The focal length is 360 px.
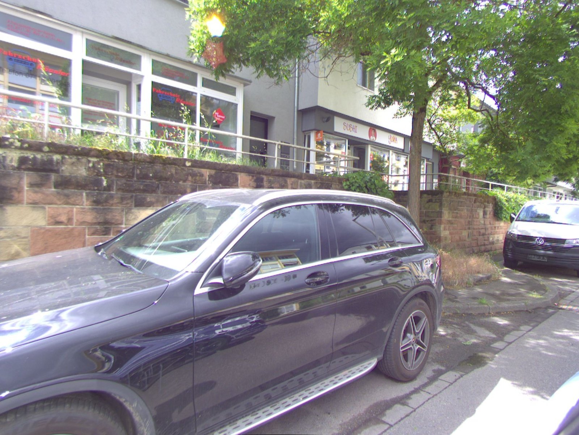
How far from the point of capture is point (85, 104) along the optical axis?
3.88 meters

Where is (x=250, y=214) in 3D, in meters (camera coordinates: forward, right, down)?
(2.41, -0.26, -0.02)

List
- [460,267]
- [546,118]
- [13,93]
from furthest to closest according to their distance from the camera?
[460,267], [546,118], [13,93]

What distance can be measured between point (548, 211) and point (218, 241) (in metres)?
11.4

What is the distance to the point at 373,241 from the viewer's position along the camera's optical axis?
3094 mm

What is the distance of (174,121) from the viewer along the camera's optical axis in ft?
15.0

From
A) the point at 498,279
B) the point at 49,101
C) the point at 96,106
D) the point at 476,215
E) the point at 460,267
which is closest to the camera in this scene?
the point at 49,101

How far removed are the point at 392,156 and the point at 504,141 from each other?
20.2 ft

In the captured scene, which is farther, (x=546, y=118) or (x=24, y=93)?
(x=546, y=118)

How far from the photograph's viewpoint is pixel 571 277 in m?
8.84

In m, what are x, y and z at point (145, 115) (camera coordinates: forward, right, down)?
(4.29, -1.75, -1.18)

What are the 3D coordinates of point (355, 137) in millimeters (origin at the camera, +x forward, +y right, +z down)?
(13264, 2398, -2833)

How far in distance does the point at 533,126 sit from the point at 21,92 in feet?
22.0

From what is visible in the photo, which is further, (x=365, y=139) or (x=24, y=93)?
(x=365, y=139)

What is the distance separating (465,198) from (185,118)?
28.6 feet

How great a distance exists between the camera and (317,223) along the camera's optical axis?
2.67m

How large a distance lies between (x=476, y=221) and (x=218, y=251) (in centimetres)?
969

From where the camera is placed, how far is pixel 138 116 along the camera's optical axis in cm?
423

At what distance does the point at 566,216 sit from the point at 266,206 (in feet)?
35.2

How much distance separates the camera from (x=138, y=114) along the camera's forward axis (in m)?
4.23

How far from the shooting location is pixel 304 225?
272cm

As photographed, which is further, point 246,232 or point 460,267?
point 460,267

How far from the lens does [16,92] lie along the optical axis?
11.3ft
